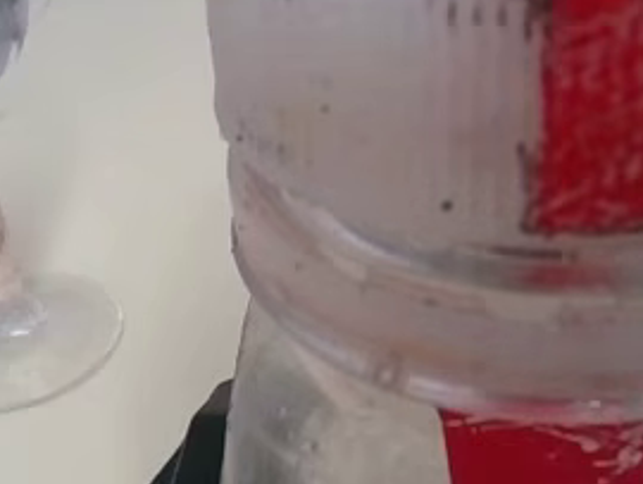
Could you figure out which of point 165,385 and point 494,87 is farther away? Point 165,385 is more distant.
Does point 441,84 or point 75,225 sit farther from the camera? Point 75,225 is further away.
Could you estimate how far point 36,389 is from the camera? 11.9 inches or so.
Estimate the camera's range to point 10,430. Estimated at 11.4 inches.
